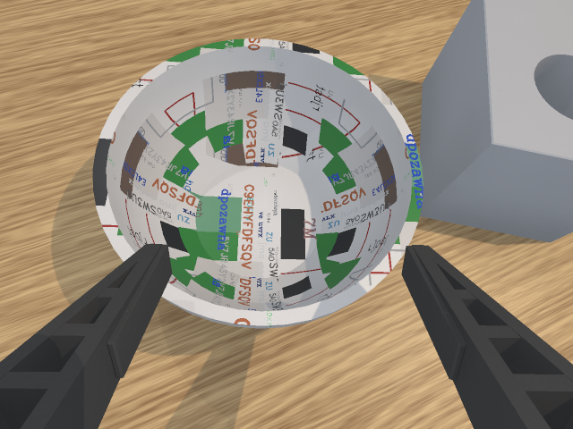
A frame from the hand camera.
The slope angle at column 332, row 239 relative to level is 47 deg.
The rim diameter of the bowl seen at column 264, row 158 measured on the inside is 107 millimeters.
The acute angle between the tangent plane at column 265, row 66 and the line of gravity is 7 deg.
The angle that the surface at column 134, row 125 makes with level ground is 84 deg.
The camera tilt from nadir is 24 deg.
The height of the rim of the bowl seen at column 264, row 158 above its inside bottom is 52 millimeters.
